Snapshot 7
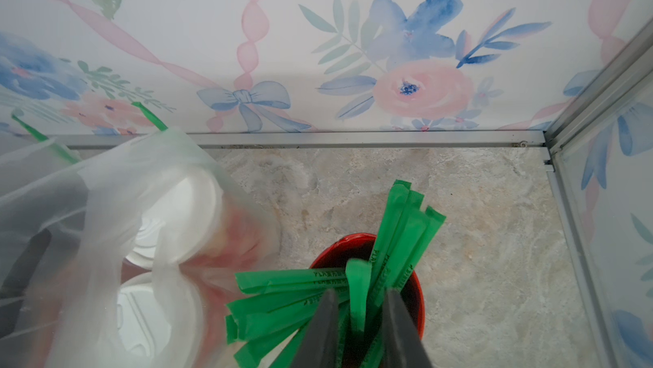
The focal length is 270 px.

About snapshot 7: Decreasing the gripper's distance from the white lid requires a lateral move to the left.
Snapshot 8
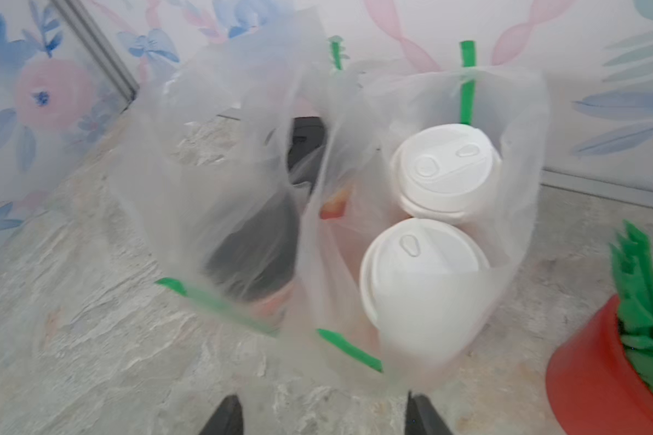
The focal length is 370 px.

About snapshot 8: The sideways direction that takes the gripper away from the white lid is left.
